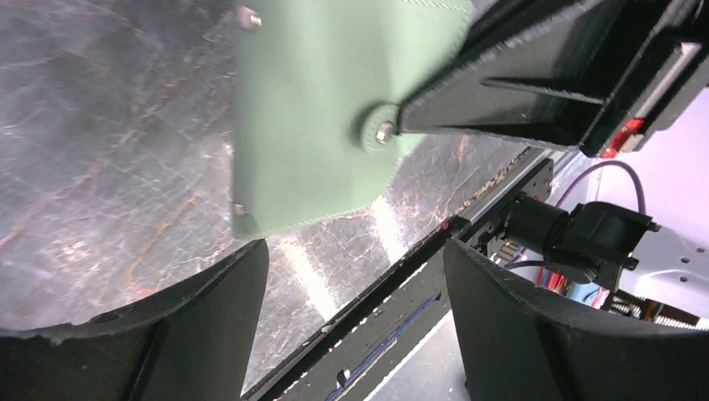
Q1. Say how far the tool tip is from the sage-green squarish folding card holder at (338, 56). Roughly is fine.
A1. Around 0.07 meters to the sage-green squarish folding card holder at (338, 56).

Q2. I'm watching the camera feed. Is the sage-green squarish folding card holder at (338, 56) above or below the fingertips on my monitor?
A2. The sage-green squarish folding card holder at (338, 56) appears above the fingertips in the frame.

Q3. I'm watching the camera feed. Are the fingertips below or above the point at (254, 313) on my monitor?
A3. The fingertips appear above the point at (254, 313) in the frame.

